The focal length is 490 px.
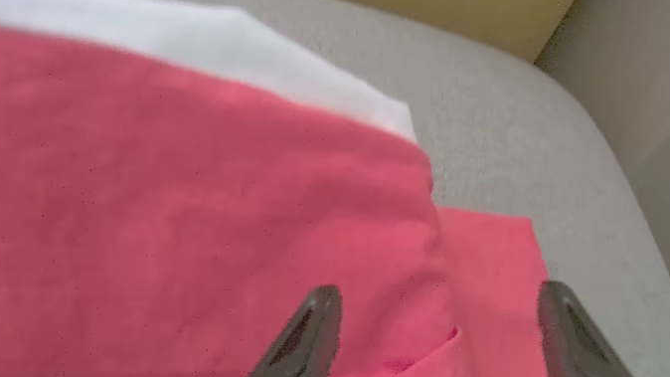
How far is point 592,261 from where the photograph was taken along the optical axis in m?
0.257

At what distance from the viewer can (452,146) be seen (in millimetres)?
287

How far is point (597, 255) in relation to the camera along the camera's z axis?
262 mm

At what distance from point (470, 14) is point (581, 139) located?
0.532ft

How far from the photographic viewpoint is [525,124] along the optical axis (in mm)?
330

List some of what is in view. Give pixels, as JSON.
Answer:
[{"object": "garment", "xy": [92, 261]}]

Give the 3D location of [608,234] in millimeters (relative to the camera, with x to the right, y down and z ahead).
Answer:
(169, 26, 279)

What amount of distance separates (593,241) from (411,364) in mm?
195

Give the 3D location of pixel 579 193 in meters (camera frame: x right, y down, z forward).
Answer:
(0.156, 0.001, 0.296)

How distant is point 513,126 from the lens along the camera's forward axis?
32.2cm

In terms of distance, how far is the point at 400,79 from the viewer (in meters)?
0.317

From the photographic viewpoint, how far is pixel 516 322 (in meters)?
0.166

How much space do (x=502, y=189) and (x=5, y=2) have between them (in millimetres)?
254

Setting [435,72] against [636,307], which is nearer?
[636,307]

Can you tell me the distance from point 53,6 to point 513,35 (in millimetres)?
365

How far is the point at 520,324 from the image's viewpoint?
16.6 centimetres
